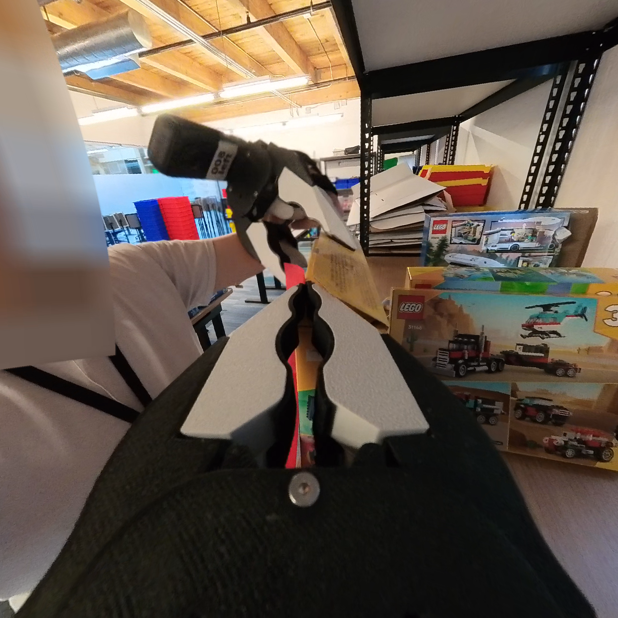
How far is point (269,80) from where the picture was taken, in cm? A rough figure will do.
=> 297 cm
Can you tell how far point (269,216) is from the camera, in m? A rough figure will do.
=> 0.29 m
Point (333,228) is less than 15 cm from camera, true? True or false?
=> false
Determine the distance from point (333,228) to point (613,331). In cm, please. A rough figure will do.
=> 32 cm
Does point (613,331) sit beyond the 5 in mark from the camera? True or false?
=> true
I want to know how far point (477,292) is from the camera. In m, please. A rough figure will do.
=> 0.31 m
